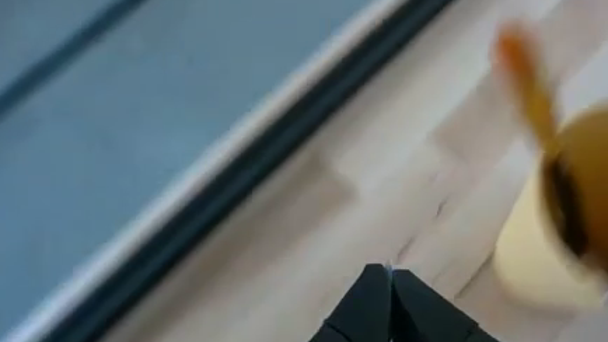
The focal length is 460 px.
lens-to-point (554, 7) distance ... 1.0 feet.
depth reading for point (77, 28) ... 5.1 feet.
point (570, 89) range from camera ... 0.9 feet.
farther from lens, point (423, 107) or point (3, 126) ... Point (3, 126).
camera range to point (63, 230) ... 4.2 feet.
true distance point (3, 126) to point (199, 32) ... 2.1 feet.
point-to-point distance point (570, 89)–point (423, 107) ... 0.3 feet.
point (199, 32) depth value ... 4.8 feet.
